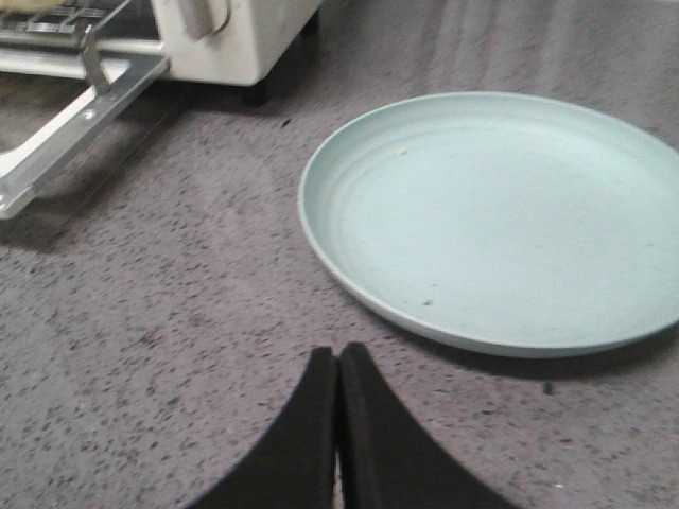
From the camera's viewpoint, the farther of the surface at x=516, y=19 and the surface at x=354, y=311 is the surface at x=516, y=19.
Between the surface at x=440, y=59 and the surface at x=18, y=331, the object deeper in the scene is the surface at x=440, y=59.
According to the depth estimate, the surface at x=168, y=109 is 0.388 meters from the camera.
